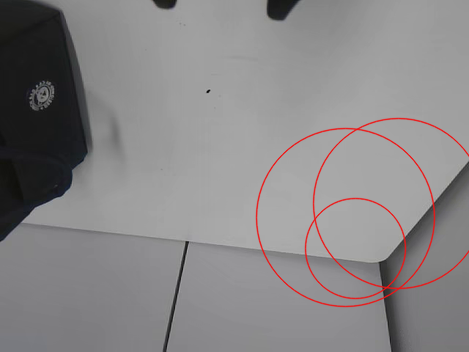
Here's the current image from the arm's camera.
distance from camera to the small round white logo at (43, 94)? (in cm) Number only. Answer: 34
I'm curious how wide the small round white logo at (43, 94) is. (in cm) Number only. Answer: 2
